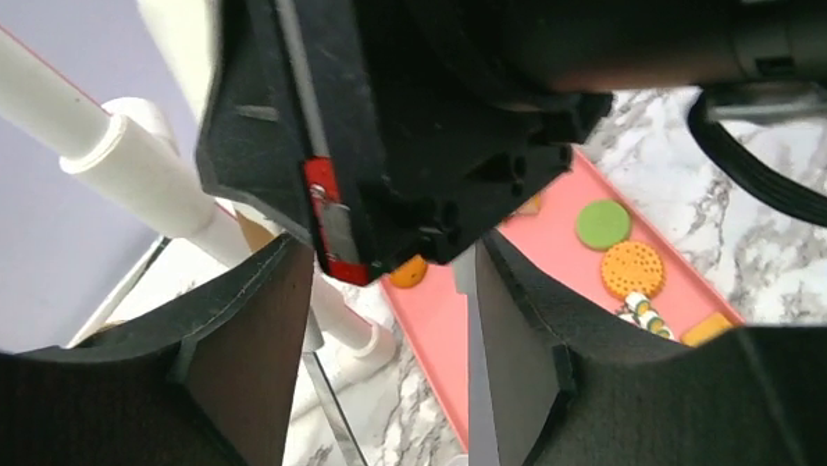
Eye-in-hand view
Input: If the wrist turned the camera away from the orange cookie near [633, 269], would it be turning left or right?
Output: left
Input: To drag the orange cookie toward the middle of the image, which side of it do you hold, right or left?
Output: left
